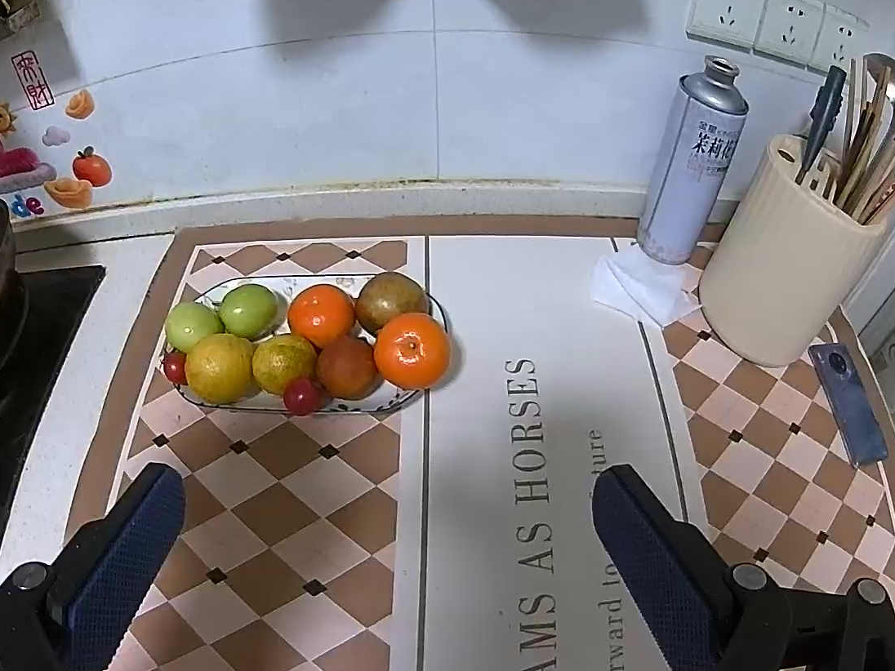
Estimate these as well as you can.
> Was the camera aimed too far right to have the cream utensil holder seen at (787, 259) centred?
no
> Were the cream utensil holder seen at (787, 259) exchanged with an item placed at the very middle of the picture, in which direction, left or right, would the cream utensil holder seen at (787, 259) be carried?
left
